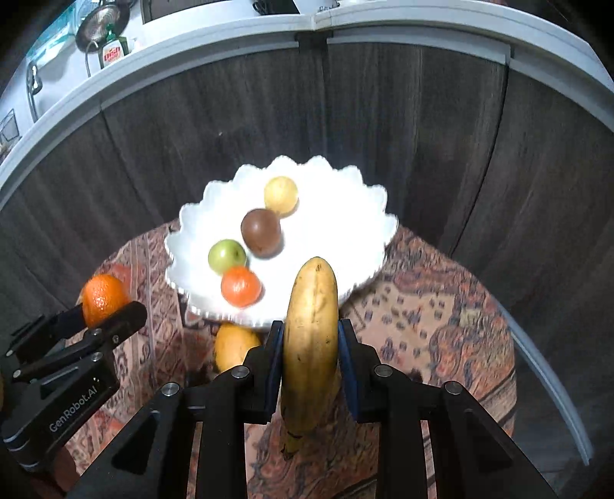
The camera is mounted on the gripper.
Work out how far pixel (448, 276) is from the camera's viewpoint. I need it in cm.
Around 27.0 cm.
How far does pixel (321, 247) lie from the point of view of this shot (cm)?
31.5 cm.
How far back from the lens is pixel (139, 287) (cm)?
Close to 30.0 cm.
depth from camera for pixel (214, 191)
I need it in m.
Around 0.337 m.
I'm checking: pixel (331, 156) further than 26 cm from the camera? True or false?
True
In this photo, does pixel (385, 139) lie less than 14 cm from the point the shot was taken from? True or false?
False
